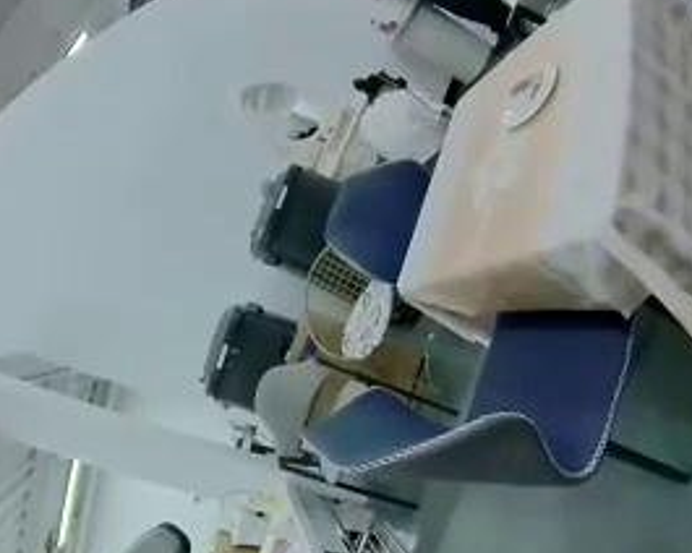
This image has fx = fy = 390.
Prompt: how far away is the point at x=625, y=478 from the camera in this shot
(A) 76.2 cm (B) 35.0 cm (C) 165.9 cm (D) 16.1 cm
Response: (A) 76.2 cm

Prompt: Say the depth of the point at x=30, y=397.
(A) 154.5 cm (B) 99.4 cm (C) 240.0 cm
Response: (A) 154.5 cm

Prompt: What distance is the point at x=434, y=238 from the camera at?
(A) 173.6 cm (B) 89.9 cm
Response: (B) 89.9 cm

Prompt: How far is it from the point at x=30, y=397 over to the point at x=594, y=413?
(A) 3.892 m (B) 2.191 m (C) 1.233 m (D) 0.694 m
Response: (B) 2.191 m

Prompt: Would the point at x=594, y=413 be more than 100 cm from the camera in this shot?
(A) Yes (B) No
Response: (B) No

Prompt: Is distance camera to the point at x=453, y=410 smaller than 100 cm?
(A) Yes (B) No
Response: (B) No

